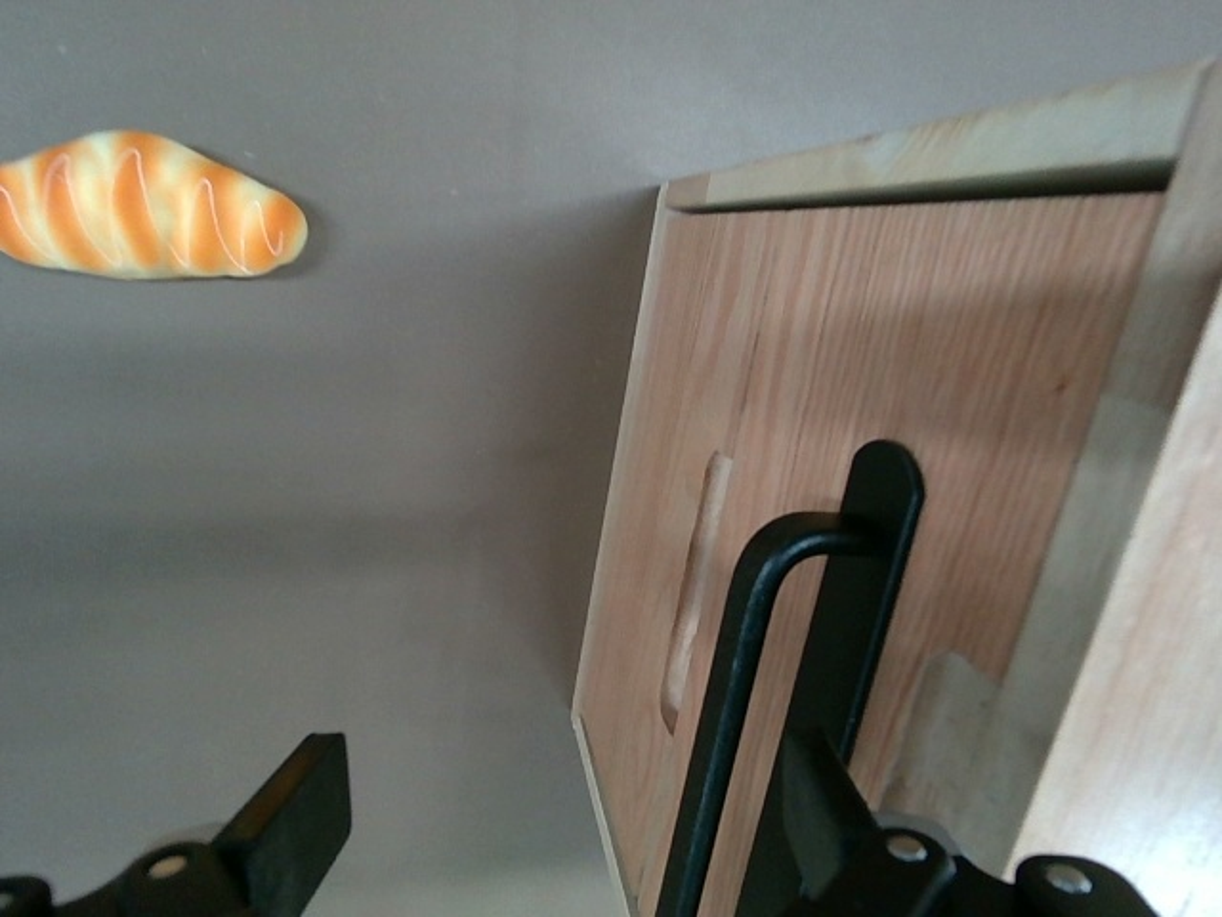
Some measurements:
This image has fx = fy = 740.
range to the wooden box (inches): 5.7
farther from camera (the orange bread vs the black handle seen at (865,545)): orange bread
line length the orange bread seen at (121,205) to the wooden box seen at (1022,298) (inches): 13.8
